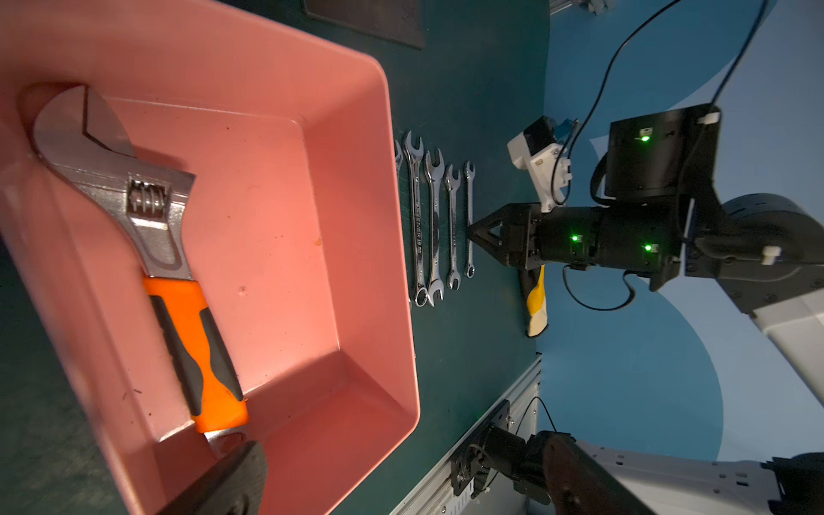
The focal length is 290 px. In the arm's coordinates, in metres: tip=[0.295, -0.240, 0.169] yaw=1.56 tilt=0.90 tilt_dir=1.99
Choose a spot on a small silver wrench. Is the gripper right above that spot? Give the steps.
Small silver wrench: pixel (433, 170)
Going straight down, the gripper lands at: (239, 325)
Error right in the image ≈ 0.211 m
Error up in the image ≈ 0.120 m
Image right, in the arm's axes = (cos(yaw), sin(yaw)) = (cos(1.56), sin(1.56)) = (0.011, 1.000)
Image up, in the arm's axes = (-sin(yaw), cos(yaw)) = (-1.000, 0.011)
Move = error right × image right + error up × image up = 0.211 × (0.011, 1.000) + 0.120 × (-1.000, 0.011) = (-0.118, 0.212) m
New position = tip + move = (0.295, -0.240) + (-0.118, 0.212) = (0.177, -0.028) m
Distance to move = √((-0.118)² + 0.212²) = 0.243 m
Lined up (within 0.02 m)? 0.243 ≥ 0.02, so no
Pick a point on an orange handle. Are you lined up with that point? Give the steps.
Orange handle: pixel (201, 360)
Going straight down, the gripper lands at: (239, 325)
Error right in the image ≈ -0.025 m
Error up in the image ≈ -0.011 m
Image right, in the arm's axes = (cos(yaw), sin(yaw)) = (cos(1.56), sin(1.56)) = (0.011, 1.000)
Image up, in the arm's axes = (-sin(yaw), cos(yaw)) = (-1.000, 0.011)
Move = error right × image right + error up × image up = -0.025 × (0.011, 1.000) + (-0.011) × (-1.000, 0.011) = (0.011, -0.025) m
New position = tip + move = (0.295, -0.240) + (0.011, -0.025) = (0.306, -0.265) m
Distance to move = √(0.011² + (-0.025)²) = 0.027 m
Lined up (within 0.02 m)? 0.027 ≥ 0.02, so no
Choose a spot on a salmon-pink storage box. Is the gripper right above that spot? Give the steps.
Salmon-pink storage box: pixel (247, 104)
Going straight down, the gripper lands at: (239, 325)
Error right in the image ≈ 0.010 m
Error up in the image ≈ 0.131 m
Image right, in the arm's axes = (cos(yaw), sin(yaw)) = (cos(1.56), sin(1.56)) = (0.011, 1.000)
Image up, in the arm's axes = (-sin(yaw), cos(yaw)) = (-1.000, 0.011)
Move = error right × image right + error up × image up = 0.010 × (0.011, 1.000) + 0.131 × (-1.000, 0.011) = (-0.131, 0.011) m
New position = tip + move = (0.295, -0.240) + (-0.131, 0.011) = (0.164, -0.229) m
Distance to move = √((-0.131)² + 0.011²) = 0.131 m
Lined up (within 0.02 m)? 0.131 ≥ 0.02, so no
